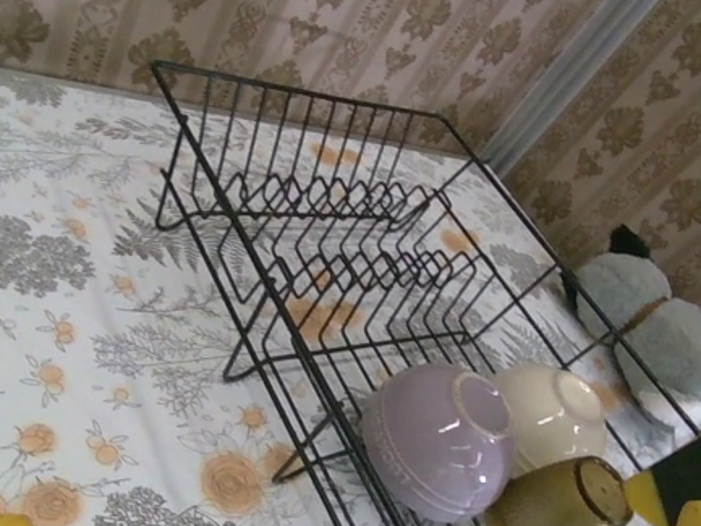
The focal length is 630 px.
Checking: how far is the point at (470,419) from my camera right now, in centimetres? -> About 40.1 centimetres
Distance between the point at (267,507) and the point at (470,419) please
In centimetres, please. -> About 14.0 centimetres
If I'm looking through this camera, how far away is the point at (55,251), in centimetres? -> About 43.8 centimetres
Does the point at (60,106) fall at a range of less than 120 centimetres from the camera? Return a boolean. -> True
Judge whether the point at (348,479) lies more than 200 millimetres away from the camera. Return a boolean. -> True
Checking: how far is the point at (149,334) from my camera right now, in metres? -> About 0.431 metres
